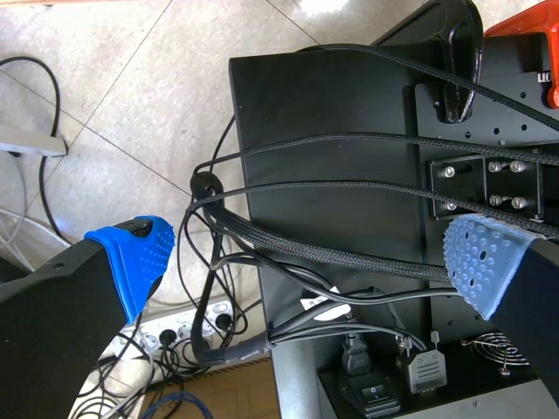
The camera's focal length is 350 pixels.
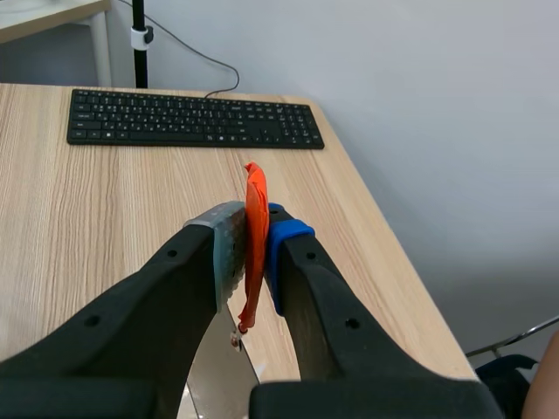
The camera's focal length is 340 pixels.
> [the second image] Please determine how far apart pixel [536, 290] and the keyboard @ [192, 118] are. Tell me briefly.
I'd say 852 mm.
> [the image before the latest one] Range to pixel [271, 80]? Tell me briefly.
About 285 mm.
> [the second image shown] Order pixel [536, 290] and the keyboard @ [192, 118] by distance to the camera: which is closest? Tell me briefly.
The keyboard @ [192, 118] is closest.
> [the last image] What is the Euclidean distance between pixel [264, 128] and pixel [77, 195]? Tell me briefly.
Around 315 mm, point to point.
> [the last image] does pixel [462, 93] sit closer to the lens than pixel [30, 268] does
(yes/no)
No.
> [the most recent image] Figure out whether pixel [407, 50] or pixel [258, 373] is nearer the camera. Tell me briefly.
Pixel [258, 373] is in front.
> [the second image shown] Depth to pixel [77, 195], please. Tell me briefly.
It's about 443 mm away.
